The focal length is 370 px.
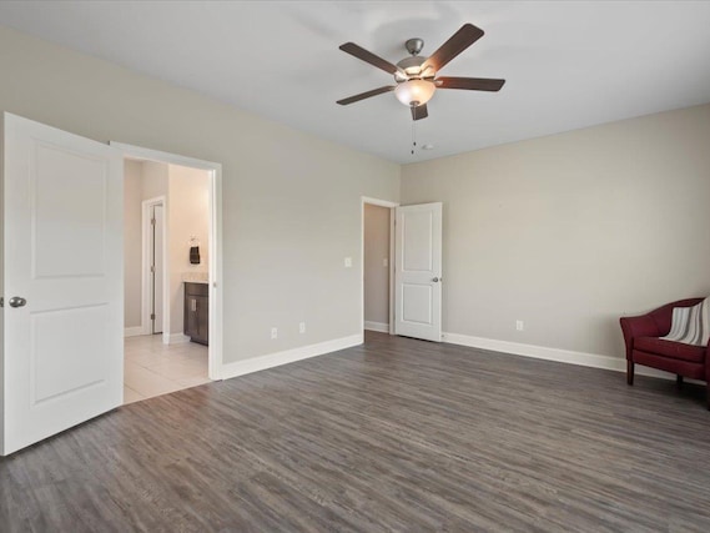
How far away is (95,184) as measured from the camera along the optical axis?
277cm

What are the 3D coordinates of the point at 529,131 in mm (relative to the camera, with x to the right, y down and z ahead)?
(2105, -1622, 4432)

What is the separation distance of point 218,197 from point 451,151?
329 cm

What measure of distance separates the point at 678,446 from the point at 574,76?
287cm

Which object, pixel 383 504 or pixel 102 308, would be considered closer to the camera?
pixel 383 504

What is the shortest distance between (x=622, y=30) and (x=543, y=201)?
238 cm

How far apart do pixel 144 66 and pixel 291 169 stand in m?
1.74

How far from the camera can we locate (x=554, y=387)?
3539mm

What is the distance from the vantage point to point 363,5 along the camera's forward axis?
88.6 inches

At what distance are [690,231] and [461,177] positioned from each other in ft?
8.73

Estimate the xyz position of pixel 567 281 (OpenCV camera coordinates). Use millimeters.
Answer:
(2571, 182, 4454)

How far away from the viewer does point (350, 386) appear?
3555 millimetres

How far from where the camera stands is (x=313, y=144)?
15.3ft

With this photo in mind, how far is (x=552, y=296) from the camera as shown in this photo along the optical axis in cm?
456

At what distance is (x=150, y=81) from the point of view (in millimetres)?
3199

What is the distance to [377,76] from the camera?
3104mm

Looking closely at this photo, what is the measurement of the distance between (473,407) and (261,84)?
3326mm

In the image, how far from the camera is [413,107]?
9.43 ft

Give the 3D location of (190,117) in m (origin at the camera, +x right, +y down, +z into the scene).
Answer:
(-1.54, -1.38, 3.47)

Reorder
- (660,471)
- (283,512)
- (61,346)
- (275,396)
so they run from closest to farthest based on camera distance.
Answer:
(283,512) → (660,471) → (61,346) → (275,396)

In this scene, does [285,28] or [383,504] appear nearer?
[383,504]

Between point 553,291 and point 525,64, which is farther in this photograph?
point 553,291

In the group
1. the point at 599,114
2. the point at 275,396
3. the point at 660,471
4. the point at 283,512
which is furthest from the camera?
the point at 599,114
